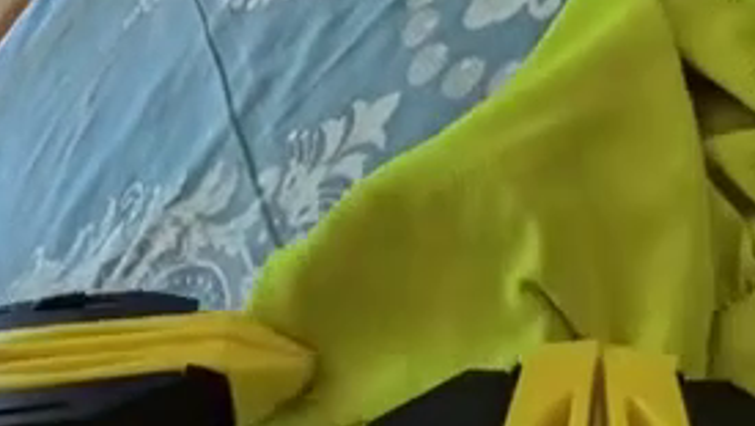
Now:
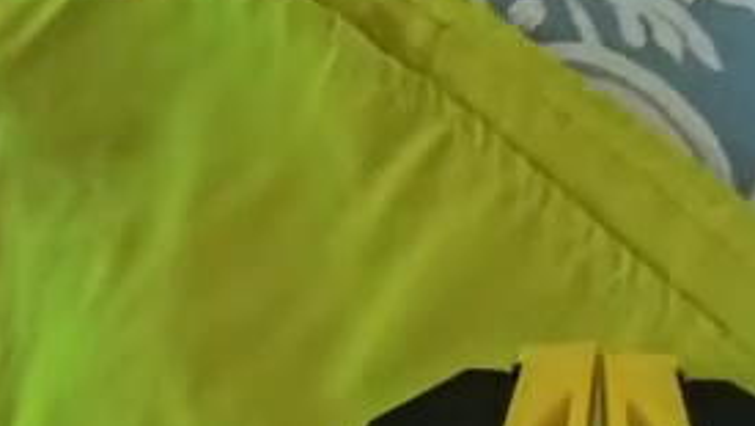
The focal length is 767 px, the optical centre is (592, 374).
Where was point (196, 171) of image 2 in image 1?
out of view
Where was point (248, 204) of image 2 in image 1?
out of view
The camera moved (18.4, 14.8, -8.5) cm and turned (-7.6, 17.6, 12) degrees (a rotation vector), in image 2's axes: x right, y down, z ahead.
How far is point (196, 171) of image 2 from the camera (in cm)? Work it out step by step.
In image 1: out of view, so can't triangulate
Depth by eye: about 26.2 cm
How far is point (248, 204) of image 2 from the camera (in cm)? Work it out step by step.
In image 1: out of view, so can't triangulate
Depth by eye: about 25.6 cm
